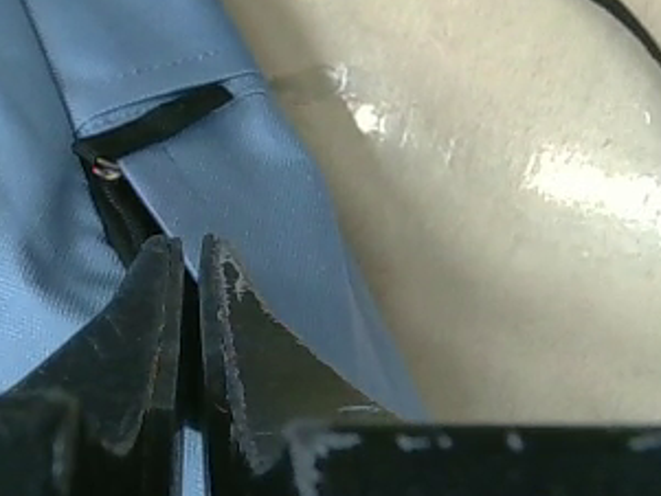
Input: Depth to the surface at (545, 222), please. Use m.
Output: Maybe 0.29 meters.
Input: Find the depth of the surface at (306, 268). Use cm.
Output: Maybe 21 centimeters.
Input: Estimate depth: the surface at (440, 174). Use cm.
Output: About 30 centimeters.
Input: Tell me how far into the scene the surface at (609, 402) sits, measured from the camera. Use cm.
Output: 28 centimeters, roughly.
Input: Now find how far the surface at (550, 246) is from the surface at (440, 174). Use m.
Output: Just about 0.04 meters.
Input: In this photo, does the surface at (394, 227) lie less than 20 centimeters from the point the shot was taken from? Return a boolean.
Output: False
